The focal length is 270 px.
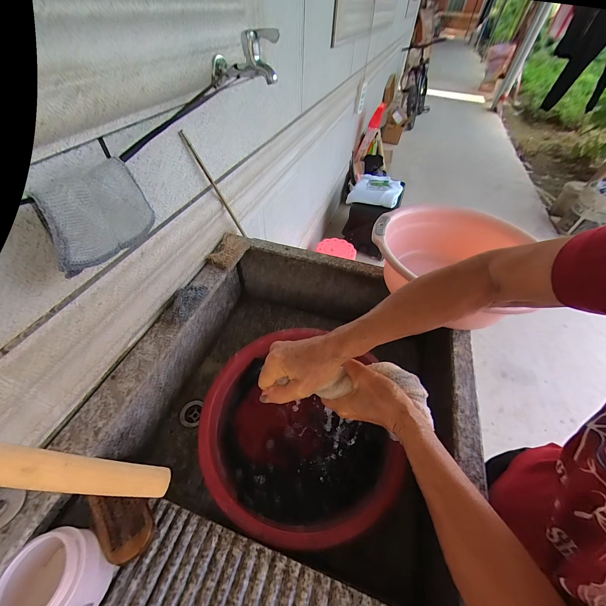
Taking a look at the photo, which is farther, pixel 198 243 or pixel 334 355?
pixel 198 243

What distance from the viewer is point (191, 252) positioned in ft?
1.85

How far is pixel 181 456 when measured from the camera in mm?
555

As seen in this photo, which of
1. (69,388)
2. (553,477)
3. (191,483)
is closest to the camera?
(553,477)

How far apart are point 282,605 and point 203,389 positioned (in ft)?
1.39

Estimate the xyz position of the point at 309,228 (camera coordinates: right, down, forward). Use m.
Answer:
(0.038, -0.424, 1.519)

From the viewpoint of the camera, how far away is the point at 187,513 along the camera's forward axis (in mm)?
401

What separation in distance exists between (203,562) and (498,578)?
1.158 feet

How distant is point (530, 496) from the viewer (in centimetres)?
31.8

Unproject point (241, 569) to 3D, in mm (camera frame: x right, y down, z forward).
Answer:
(-81, 349, 351)

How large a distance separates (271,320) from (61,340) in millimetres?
492

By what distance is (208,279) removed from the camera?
602mm

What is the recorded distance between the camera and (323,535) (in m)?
0.39

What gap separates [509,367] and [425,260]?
3.694ft

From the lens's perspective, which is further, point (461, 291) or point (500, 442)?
point (500, 442)

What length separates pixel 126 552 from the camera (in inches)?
13.77

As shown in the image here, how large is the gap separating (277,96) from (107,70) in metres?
0.59

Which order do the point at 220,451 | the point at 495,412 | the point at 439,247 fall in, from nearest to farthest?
the point at 220,451 → the point at 439,247 → the point at 495,412

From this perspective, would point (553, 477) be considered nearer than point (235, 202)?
Yes

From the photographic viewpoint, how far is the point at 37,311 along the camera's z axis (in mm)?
332

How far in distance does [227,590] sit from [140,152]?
0.61m

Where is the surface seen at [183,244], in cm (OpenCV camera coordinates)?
(-23.6, -11.5, 52.9)

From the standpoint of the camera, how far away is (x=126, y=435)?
510 millimetres
